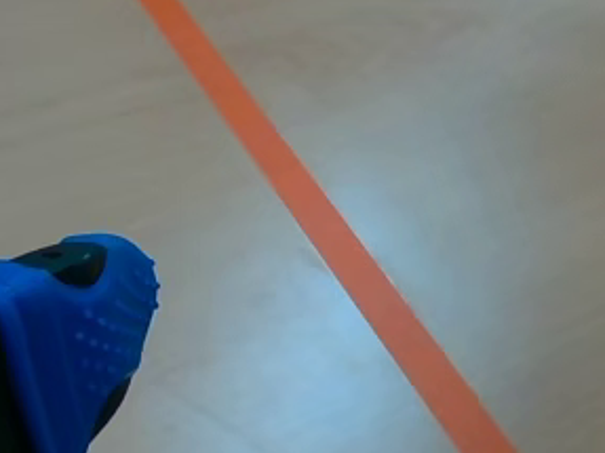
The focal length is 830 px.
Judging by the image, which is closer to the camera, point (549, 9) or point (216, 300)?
point (216, 300)

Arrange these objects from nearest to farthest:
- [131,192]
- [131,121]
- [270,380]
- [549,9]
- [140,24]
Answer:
[270,380] < [131,192] < [131,121] < [140,24] < [549,9]

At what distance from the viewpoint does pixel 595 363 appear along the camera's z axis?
1.143 ft

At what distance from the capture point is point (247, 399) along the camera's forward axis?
33.1cm

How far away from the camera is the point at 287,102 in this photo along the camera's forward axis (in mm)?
440

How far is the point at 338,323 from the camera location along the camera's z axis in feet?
1.165

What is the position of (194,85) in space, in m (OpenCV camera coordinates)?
(-0.054, -0.073, 0.443)

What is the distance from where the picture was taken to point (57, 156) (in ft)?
1.331

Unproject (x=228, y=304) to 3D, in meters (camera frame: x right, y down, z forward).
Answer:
(-0.030, 0.033, 0.359)

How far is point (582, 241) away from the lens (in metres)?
0.392

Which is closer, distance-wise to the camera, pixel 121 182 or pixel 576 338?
pixel 576 338

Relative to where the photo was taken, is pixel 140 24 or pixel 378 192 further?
pixel 140 24

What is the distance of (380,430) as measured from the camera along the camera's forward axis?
32.4cm

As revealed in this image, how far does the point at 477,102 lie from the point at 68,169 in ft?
0.700

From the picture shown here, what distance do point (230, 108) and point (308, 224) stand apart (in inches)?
3.34

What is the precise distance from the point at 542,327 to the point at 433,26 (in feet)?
0.698

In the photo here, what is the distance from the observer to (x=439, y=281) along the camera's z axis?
0.372 m

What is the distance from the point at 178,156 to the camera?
411 mm

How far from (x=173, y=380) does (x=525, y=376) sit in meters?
0.145

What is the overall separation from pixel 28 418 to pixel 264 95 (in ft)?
1.179

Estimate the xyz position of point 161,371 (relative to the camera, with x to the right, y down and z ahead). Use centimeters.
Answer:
(-5.5, 5.7, 33.7)

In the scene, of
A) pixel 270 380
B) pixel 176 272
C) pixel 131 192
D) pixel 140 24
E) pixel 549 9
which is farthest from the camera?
pixel 549 9

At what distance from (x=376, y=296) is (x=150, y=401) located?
4.09 inches
